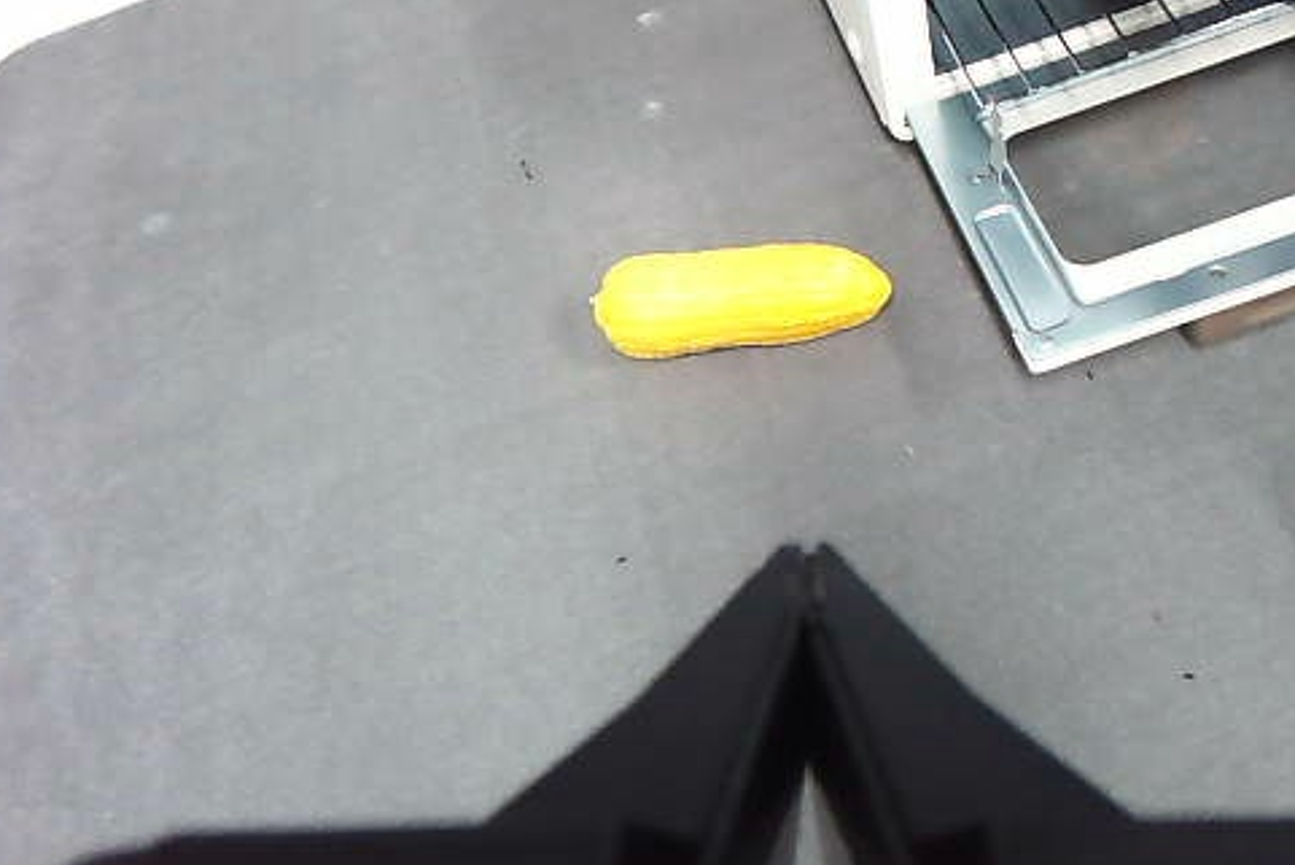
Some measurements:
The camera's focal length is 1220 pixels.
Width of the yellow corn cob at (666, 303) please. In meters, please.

0.043 m.

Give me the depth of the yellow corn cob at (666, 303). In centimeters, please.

55.0 cm.

